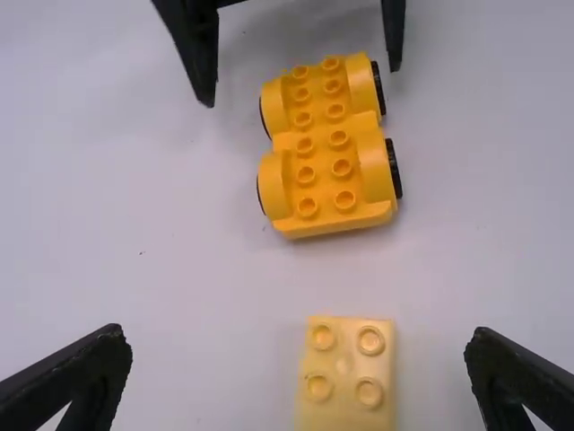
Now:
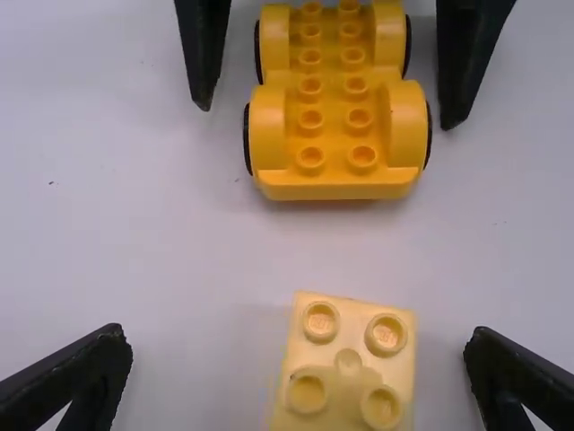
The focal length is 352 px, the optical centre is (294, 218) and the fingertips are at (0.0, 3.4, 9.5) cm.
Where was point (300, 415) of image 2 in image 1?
[314, 402]
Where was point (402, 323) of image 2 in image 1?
[378, 331]
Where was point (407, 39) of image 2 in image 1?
[376, 84]
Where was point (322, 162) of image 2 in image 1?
[315, 209]
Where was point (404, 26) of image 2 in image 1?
[371, 74]
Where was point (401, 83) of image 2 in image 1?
[367, 133]
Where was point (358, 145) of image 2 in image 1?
[341, 190]
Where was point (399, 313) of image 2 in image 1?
[377, 324]
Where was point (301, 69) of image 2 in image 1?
[298, 129]
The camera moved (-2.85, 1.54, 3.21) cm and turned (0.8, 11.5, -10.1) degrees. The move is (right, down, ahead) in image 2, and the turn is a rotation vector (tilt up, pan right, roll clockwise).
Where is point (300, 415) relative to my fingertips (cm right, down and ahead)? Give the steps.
In image 1: (314, 402)
Lens distortion: small
With the camera's turn undone = (314, 402) rotated by (-0.8, -11.5, 10.1) degrees = (209, 406)
Disparity in x = 209 - 300 = -91 px
Pixels from centre = 209 - 294 = -85 px
Depth = (focal length × move right - pixels from centre × move ahead) / disparity = (352 × (-2.85) - (-85) × 3.21) / (-91) = (-1003.2 - (-272.85)) / (-91) = -730.35 / (-91) = 8.0 cm
Right of the camera = (x - centre x) × depth / focal length = (300 - 294) × 8.0 / 352 = 0.1 cm
Down from the camera = (y - centre y) × depth / focal length = (415 - 218) × 8.0 / 352 = 4.5 cm
From the fingertips = (right, down, depth) - fingertips = (0.1, 4.5, 8.0) - (0.0, 3.4, 9.5) = (0.1, 1.1, -1.5) cm
Would closing now pinch that exact spot? yes
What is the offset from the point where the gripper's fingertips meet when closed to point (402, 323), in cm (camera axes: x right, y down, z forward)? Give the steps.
In image 1: (378, 331)
Lens distortion: small
With the camera's turn undone = (378, 331) rotated by (-0.8, -11.5, 10.1) degrees = (285, 341)
Disparity in x = 285 - 402 = -117 px
Pixels from centre = 285 - 294 = -9 px
Depth = (focal length × move right - pixels from centre × move ahead) / disparity = (352 × (-2.85) - (-9) × 3.21) / (-117) = (-1003.2 - (-28.89)) / (-117) = -974.31 / (-117) = 8.3 cm
Right of the camera = (x - centre x) × depth / focal length = (402 - 294) × 8.3 / 352 = 2.5 cm
Down from the camera = (y - centre y) × depth / focal length = (323 - 218) × 8.3 / 352 = 2.5 cm
From the fingertips = (right, down, depth) - fingertips = (2.5, 2.5, 8.3) - (0.0, 3.4, 9.5) = (2.5, -0.9, -1.2) cm
Would closing now pinch that exact spot? maybe
